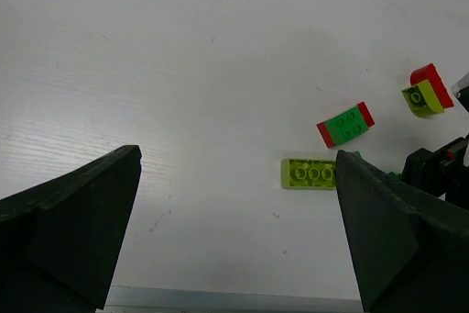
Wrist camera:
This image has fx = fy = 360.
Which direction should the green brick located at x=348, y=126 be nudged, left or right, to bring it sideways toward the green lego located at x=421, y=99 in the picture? Right
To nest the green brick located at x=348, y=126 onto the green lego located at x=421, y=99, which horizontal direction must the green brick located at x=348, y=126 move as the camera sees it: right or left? Right
